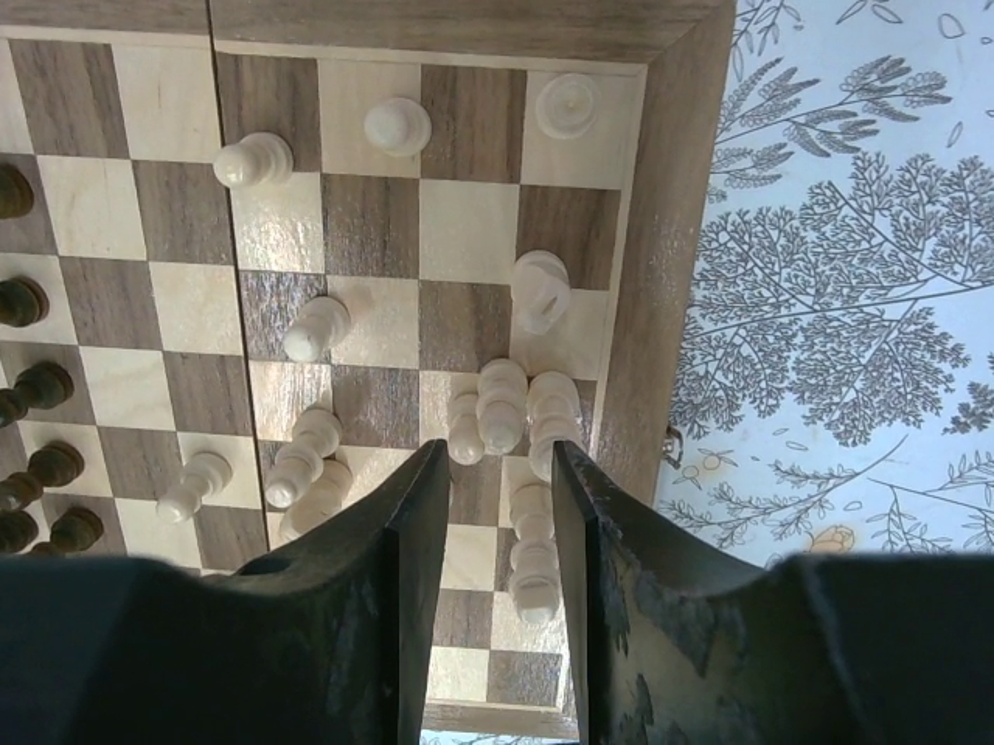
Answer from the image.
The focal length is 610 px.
> In the wrist camera image, which vertical direction is the dark brown wooden chessman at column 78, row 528 from the dark pawn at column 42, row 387? Reply with down or up.
down
> Is the claw currently positioned left of the dark pawn? (yes/no)
no
> quick one: gripper goes right, does it move away from the dark brown wooden chessman? (yes/no)
yes
